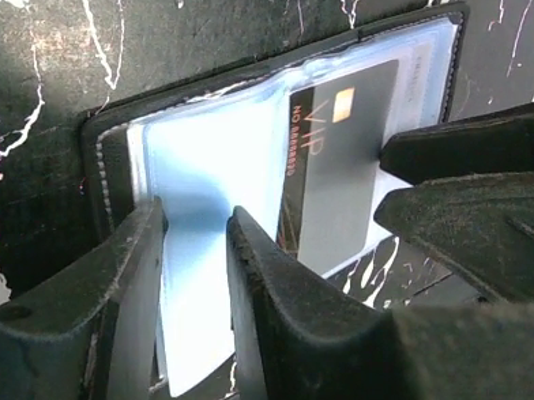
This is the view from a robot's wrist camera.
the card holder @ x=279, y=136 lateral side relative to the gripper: right
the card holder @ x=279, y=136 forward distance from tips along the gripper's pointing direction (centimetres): 3.0
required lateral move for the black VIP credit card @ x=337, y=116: right
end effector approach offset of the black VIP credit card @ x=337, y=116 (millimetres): 45
